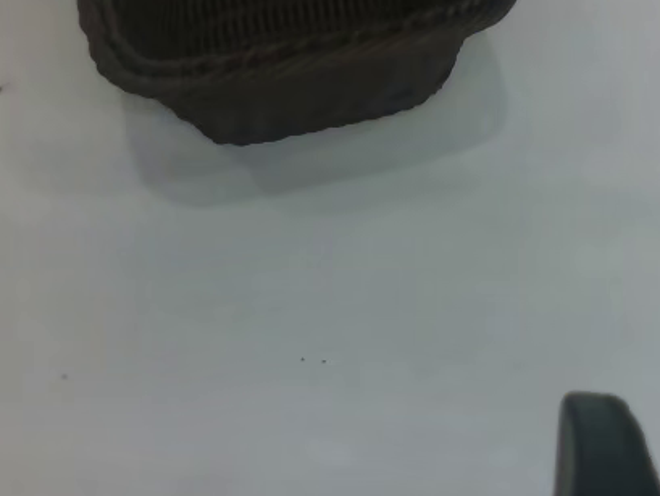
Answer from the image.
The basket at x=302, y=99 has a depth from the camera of 0.468 meters.
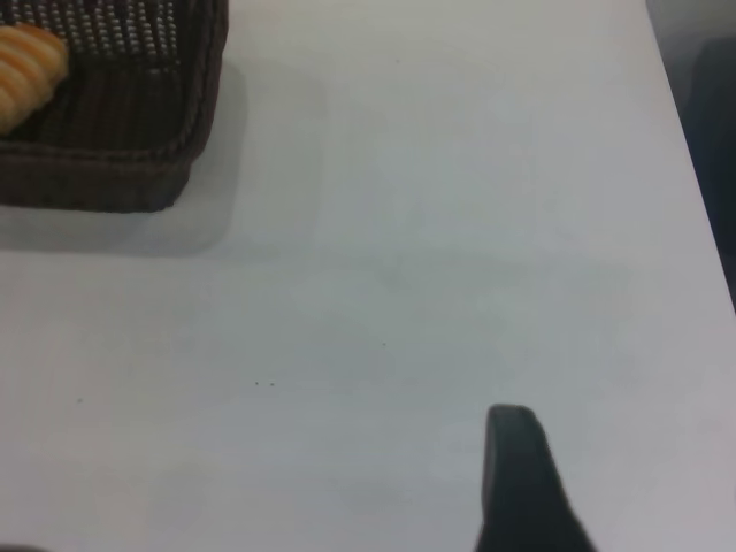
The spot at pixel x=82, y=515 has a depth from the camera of 0.401 meters.
